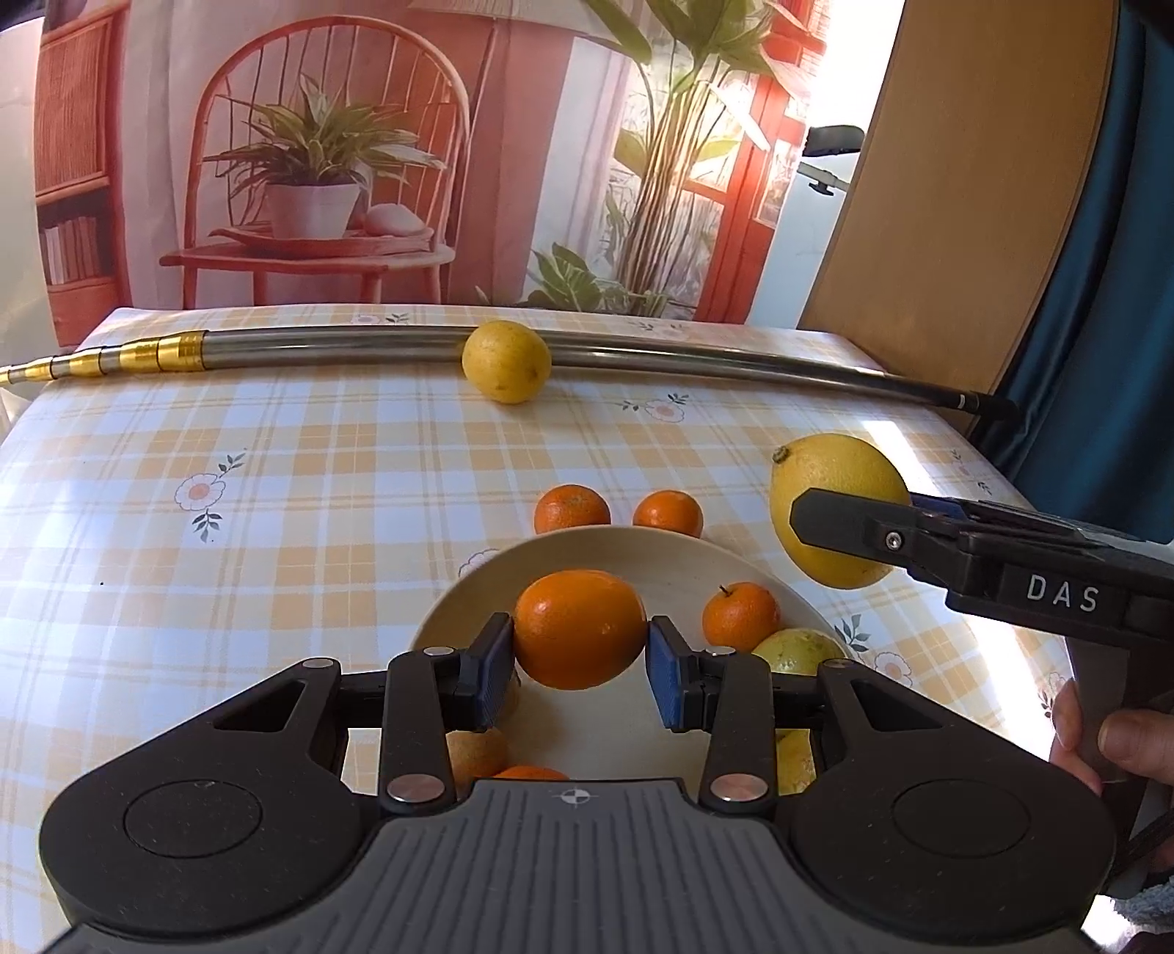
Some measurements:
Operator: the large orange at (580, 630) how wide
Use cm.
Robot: 3.3 cm.
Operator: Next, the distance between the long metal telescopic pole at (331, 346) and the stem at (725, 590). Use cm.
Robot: 31.1 cm.
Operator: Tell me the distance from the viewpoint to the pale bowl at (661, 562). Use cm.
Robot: 25.9 cm.
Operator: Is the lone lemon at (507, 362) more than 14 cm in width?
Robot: No.
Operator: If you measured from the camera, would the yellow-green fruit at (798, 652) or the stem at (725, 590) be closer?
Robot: The yellow-green fruit.
